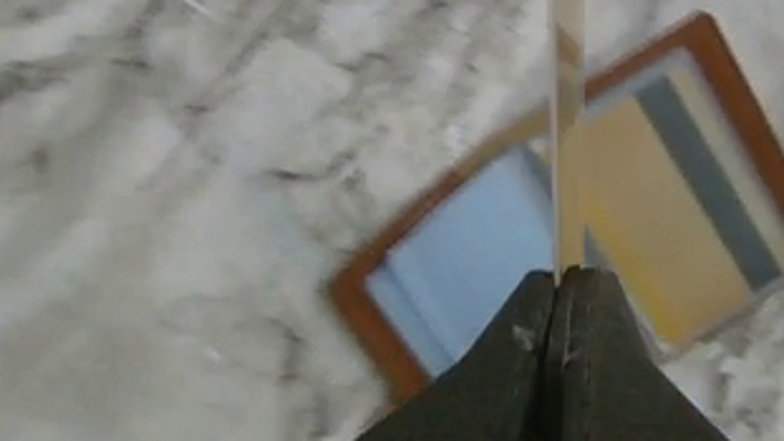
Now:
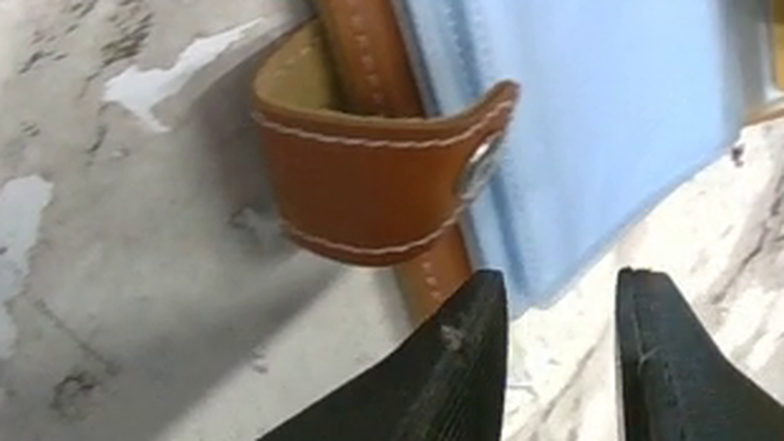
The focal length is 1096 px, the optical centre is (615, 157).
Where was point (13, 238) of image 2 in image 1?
out of view
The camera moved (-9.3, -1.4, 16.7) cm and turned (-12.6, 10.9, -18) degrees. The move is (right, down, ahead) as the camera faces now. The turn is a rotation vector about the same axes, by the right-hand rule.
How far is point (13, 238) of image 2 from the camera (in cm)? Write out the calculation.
Match in image 1: out of view, so can't triangulate
Estimated depth ≈ 12.1 cm
